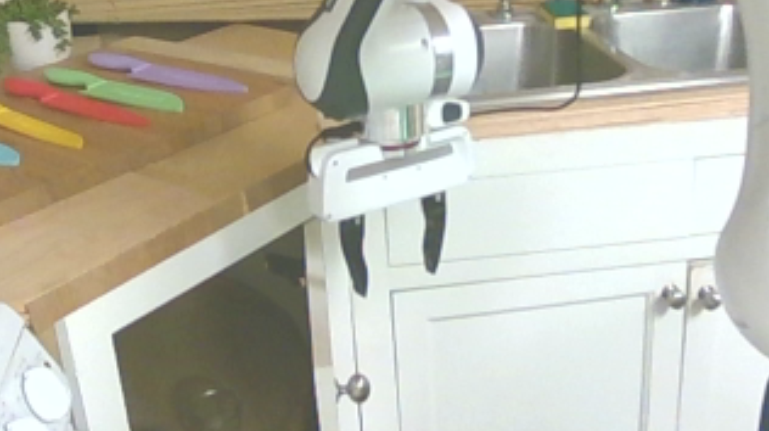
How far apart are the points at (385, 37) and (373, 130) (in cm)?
15.2
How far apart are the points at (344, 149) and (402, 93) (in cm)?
12.8
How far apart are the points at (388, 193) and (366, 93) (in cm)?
19.2
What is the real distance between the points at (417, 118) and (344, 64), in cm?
17.8
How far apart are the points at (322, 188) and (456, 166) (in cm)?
17.1
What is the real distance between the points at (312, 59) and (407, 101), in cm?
10.0
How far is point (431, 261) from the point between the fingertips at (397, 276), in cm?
4.3
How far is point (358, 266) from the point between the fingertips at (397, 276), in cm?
6.1
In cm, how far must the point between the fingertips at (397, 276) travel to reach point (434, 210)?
8.5
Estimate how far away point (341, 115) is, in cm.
87.5
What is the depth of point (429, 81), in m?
0.886
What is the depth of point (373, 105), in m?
0.882
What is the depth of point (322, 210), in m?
0.991
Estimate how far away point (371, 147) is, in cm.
100.3
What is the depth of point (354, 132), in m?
1.005
